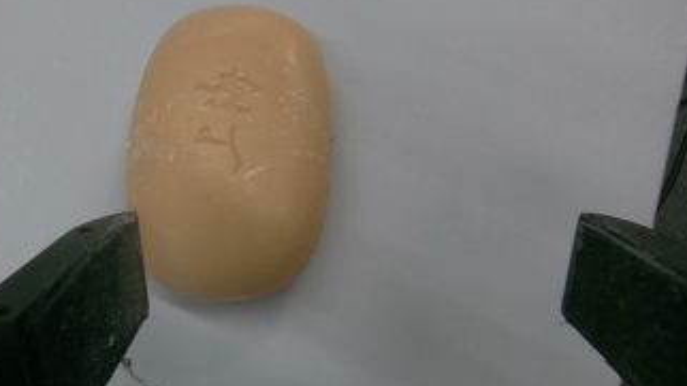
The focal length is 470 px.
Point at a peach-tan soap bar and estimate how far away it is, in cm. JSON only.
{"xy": [229, 150], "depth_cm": 11.9}
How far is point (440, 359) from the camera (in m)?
0.13
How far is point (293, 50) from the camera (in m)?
0.13
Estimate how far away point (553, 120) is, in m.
0.15
